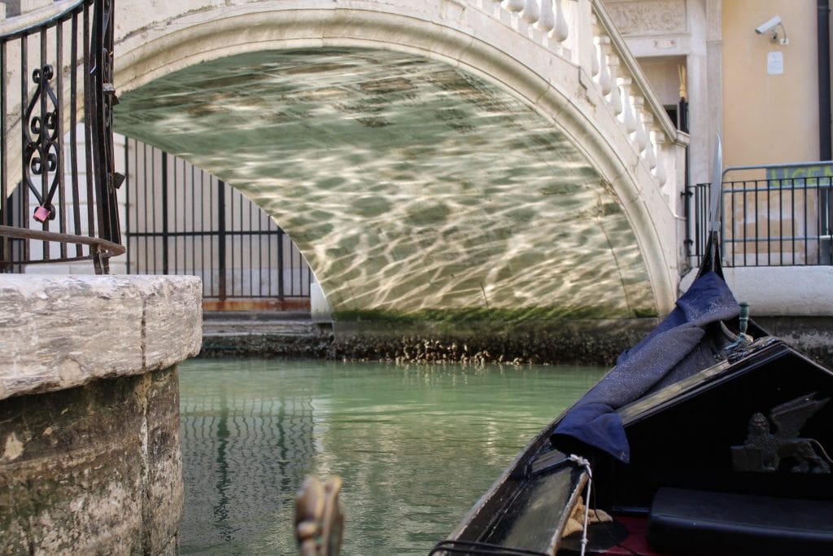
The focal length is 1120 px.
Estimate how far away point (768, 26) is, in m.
9.41
